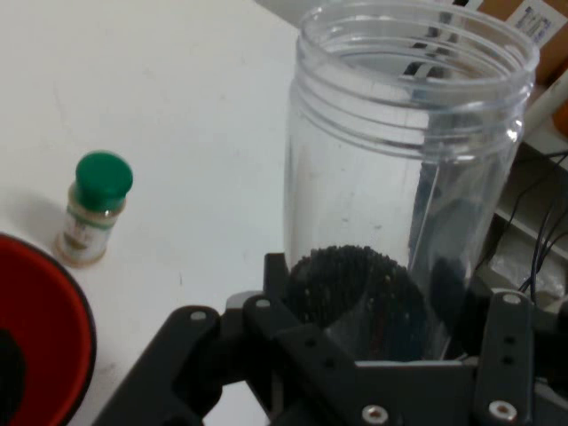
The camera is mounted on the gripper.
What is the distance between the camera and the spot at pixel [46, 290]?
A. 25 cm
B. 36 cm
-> B
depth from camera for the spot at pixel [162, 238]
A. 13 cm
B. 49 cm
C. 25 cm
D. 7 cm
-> B
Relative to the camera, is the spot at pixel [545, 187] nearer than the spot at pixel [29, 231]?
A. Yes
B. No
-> B
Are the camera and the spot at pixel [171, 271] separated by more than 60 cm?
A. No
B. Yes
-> A
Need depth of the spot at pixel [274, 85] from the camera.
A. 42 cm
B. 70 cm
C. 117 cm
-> B
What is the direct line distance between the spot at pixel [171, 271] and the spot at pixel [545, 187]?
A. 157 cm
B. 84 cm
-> A
